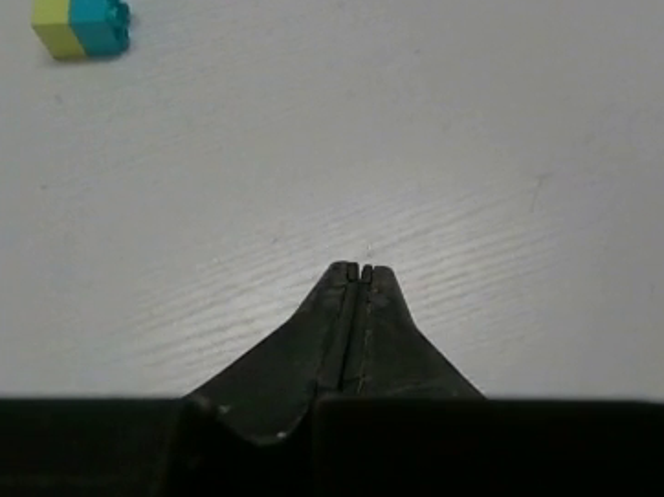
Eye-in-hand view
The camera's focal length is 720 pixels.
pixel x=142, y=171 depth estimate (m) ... 0.386
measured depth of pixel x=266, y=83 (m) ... 0.399
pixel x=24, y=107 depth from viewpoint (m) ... 0.400
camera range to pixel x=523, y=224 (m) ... 0.368
